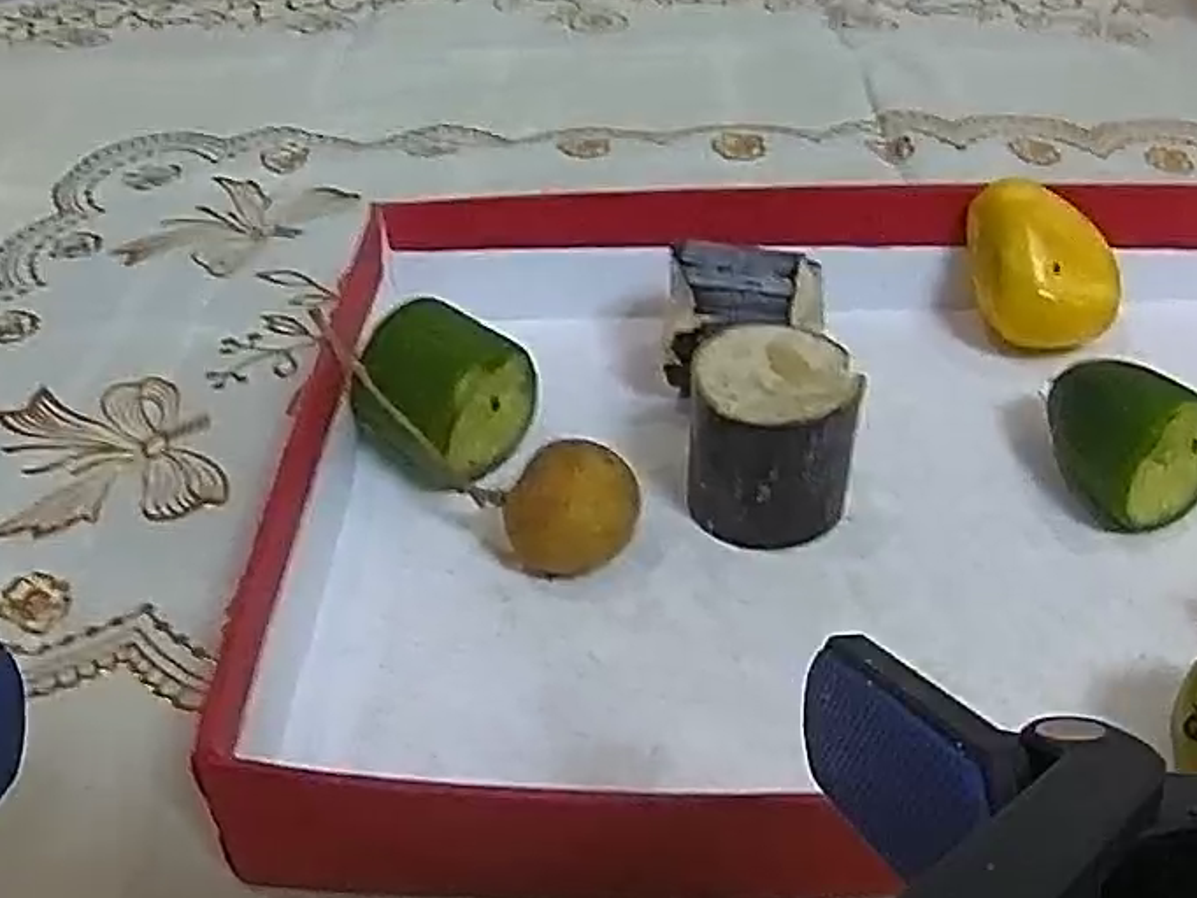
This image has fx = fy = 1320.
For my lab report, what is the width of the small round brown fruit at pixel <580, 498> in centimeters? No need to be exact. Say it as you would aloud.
three centimetres

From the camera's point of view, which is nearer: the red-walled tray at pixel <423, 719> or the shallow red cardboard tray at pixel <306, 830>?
the shallow red cardboard tray

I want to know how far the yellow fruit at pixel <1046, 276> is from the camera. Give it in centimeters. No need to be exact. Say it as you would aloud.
twenty-nine centimetres

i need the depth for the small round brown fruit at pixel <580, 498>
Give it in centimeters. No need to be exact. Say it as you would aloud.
twenty-five centimetres

